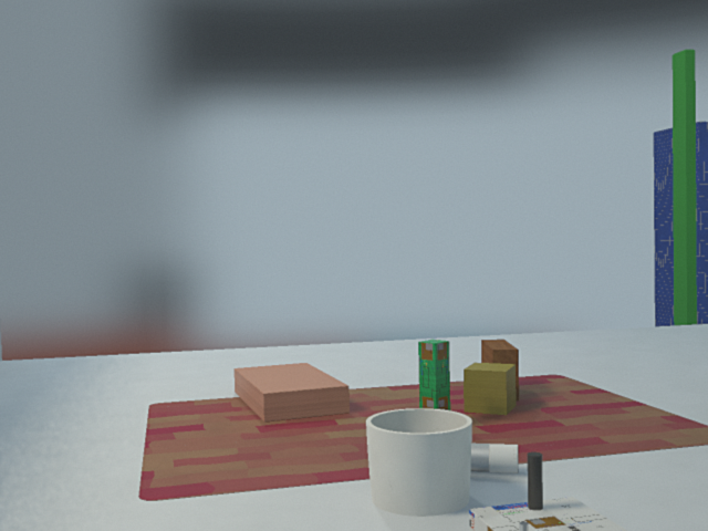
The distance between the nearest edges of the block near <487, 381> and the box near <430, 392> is 6.7 cm.
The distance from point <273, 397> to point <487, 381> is 26.6 cm.
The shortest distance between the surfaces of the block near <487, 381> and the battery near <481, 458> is 21.5 cm.
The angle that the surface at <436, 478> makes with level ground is 87°.
